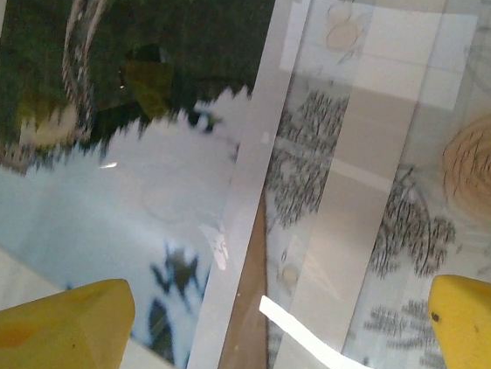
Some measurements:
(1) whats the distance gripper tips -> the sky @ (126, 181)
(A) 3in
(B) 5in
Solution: (B)
